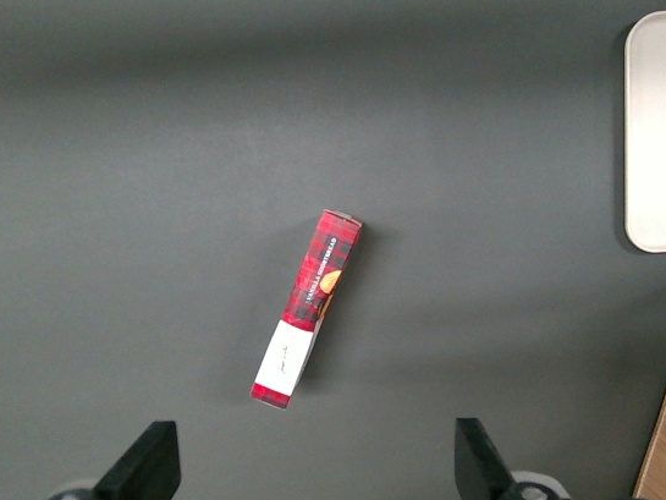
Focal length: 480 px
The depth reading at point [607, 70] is fifty-two centimetres.
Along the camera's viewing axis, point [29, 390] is fifty-nine centimetres out.
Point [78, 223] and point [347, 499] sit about forty-seven centimetres from each other.
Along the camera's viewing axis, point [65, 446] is fifty-nine centimetres out.
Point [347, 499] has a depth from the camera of fifty-eight centimetres.
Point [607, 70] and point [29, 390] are seventy-eight centimetres apart.
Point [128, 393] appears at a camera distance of fifty-eight centimetres.
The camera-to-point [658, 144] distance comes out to fifty-two centimetres.
